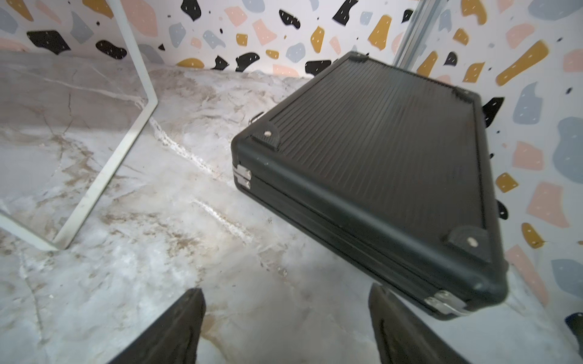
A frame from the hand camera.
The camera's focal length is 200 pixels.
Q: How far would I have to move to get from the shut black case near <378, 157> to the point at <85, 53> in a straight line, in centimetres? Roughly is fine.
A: 54 centimetres
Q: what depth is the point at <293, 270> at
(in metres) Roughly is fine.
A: 0.16 metres
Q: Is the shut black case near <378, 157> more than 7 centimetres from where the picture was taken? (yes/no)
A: Yes
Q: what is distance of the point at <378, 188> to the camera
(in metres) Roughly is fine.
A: 0.15 metres
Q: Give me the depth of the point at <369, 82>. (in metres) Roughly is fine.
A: 0.26 metres
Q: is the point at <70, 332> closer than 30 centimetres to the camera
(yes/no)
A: Yes
